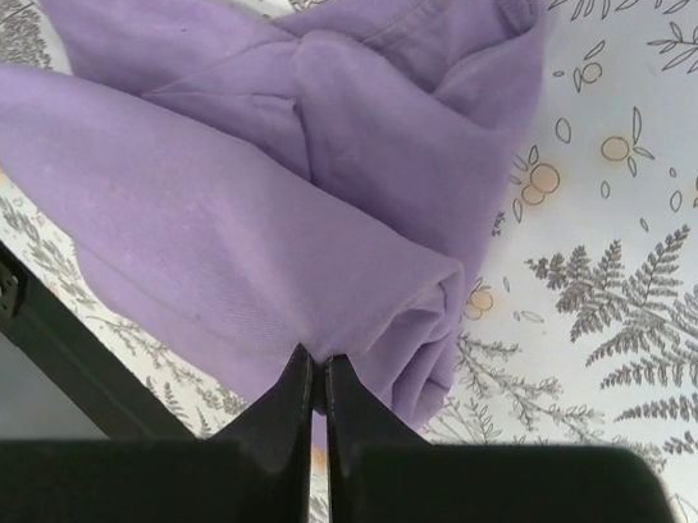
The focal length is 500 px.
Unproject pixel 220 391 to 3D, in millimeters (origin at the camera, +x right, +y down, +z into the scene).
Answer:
(-89, 91, 342)

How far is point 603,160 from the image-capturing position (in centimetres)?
17.8

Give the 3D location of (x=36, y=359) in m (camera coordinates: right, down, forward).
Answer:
(-0.297, 0.093, 0.457)

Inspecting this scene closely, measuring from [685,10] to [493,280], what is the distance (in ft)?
0.357

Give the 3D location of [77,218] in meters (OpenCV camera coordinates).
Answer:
(-0.095, -0.015, 0.172)

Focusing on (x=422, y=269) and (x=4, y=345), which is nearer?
(x=422, y=269)

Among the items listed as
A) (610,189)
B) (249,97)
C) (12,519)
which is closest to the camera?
(12,519)

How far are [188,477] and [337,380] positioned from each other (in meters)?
0.077

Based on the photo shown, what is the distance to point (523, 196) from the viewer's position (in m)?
0.195

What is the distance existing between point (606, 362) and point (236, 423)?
0.179 metres

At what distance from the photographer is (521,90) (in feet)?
0.559

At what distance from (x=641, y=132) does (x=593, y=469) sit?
0.550ft

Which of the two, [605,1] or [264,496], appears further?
[605,1]

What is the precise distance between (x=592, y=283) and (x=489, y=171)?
6.2cm

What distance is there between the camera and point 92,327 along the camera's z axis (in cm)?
38.1

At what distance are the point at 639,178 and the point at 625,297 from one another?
47mm

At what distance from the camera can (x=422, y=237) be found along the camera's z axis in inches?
7.95

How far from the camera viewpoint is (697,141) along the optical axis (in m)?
0.164

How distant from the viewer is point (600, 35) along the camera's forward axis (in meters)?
0.163

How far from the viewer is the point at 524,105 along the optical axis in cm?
17.3

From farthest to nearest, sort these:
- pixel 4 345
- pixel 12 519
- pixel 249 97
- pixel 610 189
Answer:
1. pixel 4 345
2. pixel 249 97
3. pixel 610 189
4. pixel 12 519

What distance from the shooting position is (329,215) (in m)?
0.155

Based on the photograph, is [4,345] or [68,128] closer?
[68,128]
